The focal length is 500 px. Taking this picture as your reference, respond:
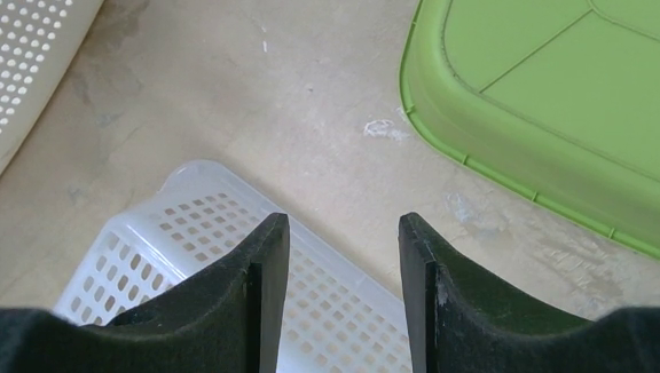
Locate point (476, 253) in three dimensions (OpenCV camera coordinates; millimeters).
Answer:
(100, 46, 335)

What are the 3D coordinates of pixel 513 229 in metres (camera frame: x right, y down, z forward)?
(0.123, 0.029, 0.328)

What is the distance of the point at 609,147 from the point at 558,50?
0.182 feet

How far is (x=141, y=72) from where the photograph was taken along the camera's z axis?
0.419 m

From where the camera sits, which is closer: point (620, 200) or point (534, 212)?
point (620, 200)

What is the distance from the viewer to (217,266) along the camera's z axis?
3.90 inches

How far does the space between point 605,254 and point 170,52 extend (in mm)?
361

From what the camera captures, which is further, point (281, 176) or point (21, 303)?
point (21, 303)

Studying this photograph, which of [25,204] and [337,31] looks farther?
[25,204]

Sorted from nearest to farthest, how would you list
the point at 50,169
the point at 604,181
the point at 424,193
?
the point at 604,181, the point at 424,193, the point at 50,169

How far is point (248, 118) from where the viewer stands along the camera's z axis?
389 mm

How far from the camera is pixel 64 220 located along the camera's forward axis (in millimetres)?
439

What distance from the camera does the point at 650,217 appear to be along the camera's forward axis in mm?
251

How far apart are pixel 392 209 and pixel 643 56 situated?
0.181 m

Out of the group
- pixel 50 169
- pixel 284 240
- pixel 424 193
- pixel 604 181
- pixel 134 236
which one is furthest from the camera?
pixel 50 169

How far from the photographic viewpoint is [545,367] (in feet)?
0.154

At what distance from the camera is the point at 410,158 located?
0.350 m

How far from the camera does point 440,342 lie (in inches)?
3.29

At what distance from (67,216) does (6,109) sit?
10.1 centimetres

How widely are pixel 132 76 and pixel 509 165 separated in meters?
0.315

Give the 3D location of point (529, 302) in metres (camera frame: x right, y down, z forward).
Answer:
(0.033, 0.019, 0.081)

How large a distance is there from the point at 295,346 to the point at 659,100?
0.228 m

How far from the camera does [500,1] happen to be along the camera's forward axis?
25.9 cm
